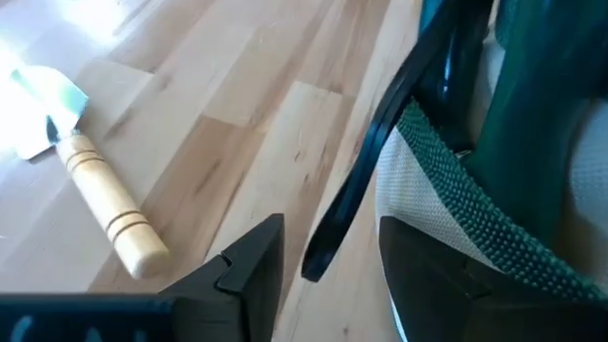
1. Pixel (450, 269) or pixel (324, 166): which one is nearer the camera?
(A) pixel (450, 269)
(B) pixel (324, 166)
(A) pixel (450, 269)
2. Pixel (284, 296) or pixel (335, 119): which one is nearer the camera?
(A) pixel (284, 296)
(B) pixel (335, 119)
(A) pixel (284, 296)
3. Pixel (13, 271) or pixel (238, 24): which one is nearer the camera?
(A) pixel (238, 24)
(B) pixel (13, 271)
(B) pixel (13, 271)
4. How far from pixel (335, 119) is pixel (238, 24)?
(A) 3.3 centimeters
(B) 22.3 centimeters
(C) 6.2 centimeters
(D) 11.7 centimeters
(D) 11.7 centimeters
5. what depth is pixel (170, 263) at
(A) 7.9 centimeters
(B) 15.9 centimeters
(B) 15.9 centimeters
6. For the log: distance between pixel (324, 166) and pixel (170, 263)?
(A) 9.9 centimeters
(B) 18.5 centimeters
(A) 9.9 centimeters
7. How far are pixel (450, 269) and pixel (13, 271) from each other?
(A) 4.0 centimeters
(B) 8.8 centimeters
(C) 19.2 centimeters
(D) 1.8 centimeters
(C) 19.2 centimeters
